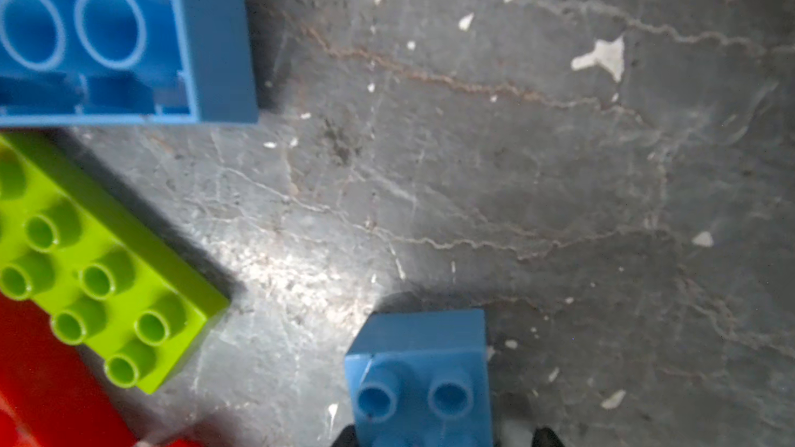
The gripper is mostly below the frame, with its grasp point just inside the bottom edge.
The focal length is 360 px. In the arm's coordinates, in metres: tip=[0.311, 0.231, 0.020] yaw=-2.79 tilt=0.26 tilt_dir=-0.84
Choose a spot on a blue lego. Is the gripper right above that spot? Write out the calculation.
Blue lego: at (415, 359)
Spot straight below the gripper: (446, 443)
Error right in the picture ≈ -0.005 m
Error up in the picture ≈ 0.029 m
Picture right, in the arm's axes = (cos(yaw), sin(yaw)) = (cos(-2.79), sin(-2.79)) = (-0.939, -0.344)
Picture up, in the arm's axes = (-sin(yaw), cos(yaw)) = (0.344, -0.939)
Move = error right * picture right + error up * picture up = -0.005 * (-0.939, -0.344) + 0.029 * (0.344, -0.939) = (0.015, -0.026) m
Target = tip + move = (0.311, 0.231) + (0.015, -0.026) = (0.326, 0.205) m
Distance to move = sqrt(0.015^2 + (-0.026)^2) = 0.030 m
Lined up (within 0.02 m)? 0.030 >= 0.02, so no
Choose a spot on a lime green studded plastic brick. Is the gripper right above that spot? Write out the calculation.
Lime green studded plastic brick: at (70, 253)
Spot straight below the gripper: (446, 443)
Error right in the picture ≈ -0.097 m
Error up in the picture ≈ 0.045 m
Picture right, in the arm's axes = (cos(yaw), sin(yaw)) = (cos(-2.79), sin(-2.79)) = (-0.939, -0.344)
Picture up, in the arm's axes = (-sin(yaw), cos(yaw)) = (0.344, -0.939)
Move = error right * picture right + error up * picture up = -0.097 * (-0.939, -0.344) + 0.045 * (0.344, -0.939) = (0.107, -0.009) m
Target = tip + move = (0.311, 0.231) + (0.107, -0.009) = (0.418, 0.222) m
Distance to move = sqrt(0.107^2 + (-0.009)^2) = 0.107 m
Lined up (within 0.02 m)? 0.107 >= 0.02, so no
